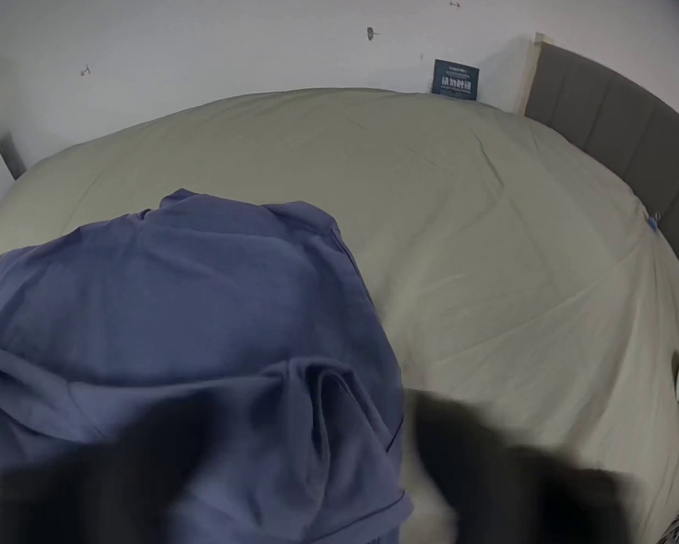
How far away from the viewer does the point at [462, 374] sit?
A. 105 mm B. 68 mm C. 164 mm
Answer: C
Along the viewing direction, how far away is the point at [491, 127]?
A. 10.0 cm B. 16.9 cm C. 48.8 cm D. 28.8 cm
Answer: C
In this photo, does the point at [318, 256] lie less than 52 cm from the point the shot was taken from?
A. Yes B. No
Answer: A
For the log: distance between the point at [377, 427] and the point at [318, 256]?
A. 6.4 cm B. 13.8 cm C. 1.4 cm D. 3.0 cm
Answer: B
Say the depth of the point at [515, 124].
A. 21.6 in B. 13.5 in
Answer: A
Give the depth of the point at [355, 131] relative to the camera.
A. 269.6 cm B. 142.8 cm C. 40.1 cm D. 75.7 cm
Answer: C
